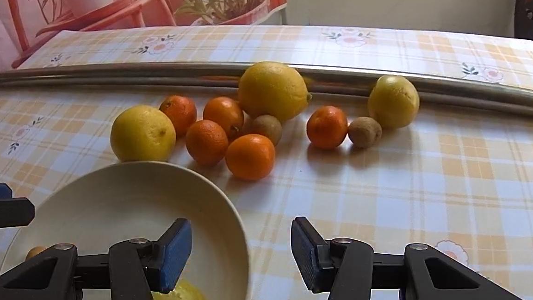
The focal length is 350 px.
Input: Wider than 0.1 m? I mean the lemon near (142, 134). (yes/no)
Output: No
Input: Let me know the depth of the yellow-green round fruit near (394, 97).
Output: 26.7 cm
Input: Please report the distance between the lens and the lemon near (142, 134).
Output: 26.9 cm
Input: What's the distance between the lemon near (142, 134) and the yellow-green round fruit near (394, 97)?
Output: 20.9 cm
